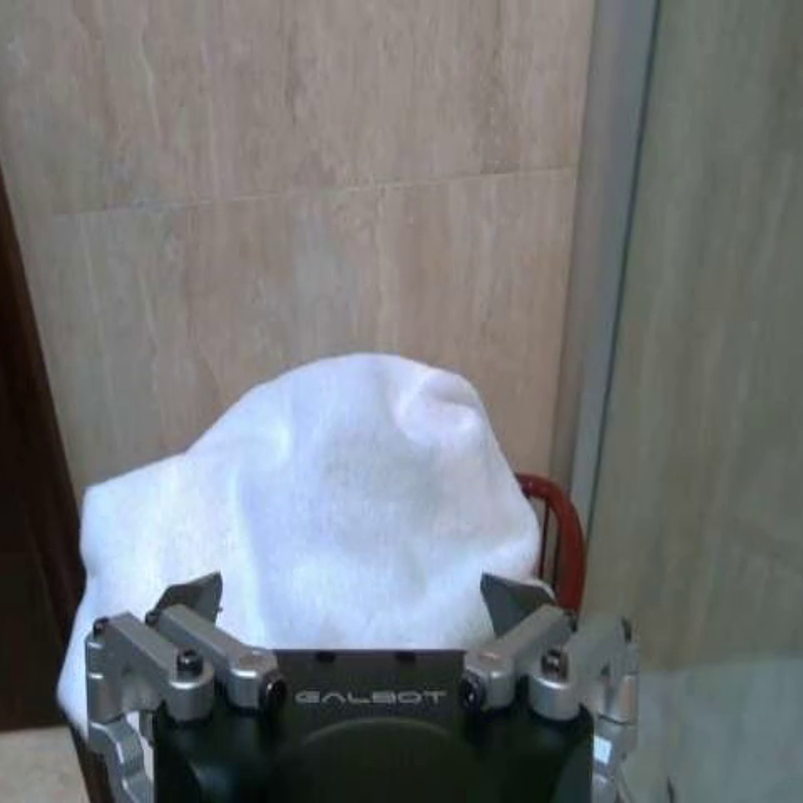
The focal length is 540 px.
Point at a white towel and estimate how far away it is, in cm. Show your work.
Pixel: (350, 497)
Edges: (88, 568), (513, 478)
Size in the image = sqrt((513 - 88)**2 + (568 - 478)**2) = 434 px
True size ~ 29.0 cm
Distance from the camera = focal length * true size / size in the image = 540 * 29.0 / 434 = 36.1 cm
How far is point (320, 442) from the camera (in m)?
0.353
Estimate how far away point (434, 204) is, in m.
0.484
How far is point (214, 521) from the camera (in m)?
0.355
